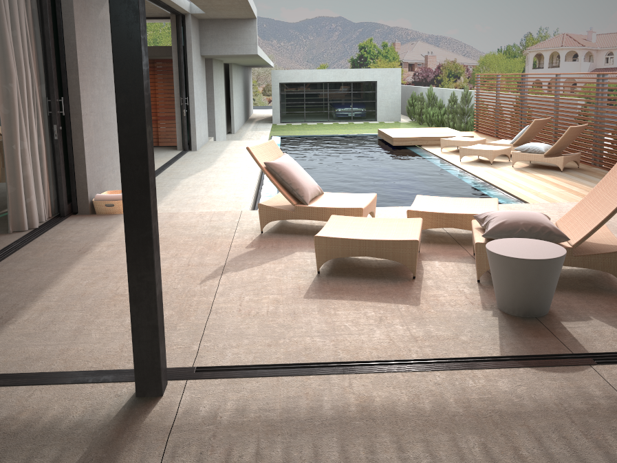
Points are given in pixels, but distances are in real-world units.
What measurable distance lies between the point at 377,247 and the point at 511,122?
12122 mm

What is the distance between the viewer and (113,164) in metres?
7.63

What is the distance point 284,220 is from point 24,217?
2.54 meters

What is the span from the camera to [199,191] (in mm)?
9568

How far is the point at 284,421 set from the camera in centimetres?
268

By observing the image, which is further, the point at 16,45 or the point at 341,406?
the point at 16,45

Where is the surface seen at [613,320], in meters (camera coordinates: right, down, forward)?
(1.82, 0.53, 3.68)

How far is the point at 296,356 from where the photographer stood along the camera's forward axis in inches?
130

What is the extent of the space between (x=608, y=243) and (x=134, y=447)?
11.4 feet

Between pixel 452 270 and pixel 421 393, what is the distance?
192 cm

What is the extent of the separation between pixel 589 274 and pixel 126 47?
11.9 ft

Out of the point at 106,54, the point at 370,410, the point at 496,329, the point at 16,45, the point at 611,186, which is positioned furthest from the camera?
the point at 106,54

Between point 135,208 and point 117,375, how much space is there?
3.07 feet

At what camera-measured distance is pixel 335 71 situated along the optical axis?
31.1 m

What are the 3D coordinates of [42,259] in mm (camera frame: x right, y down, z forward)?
(-2218, 226, 5126)

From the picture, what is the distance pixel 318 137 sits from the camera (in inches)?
687

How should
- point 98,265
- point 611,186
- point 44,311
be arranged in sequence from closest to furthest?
point 44,311 → point 611,186 → point 98,265

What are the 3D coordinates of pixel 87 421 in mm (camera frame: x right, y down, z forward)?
(-951, 813, 2705)

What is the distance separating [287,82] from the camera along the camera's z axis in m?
31.2

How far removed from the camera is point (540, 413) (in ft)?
8.85

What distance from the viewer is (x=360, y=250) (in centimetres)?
450

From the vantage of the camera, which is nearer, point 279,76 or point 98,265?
point 98,265

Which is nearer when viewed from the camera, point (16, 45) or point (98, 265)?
point (98, 265)
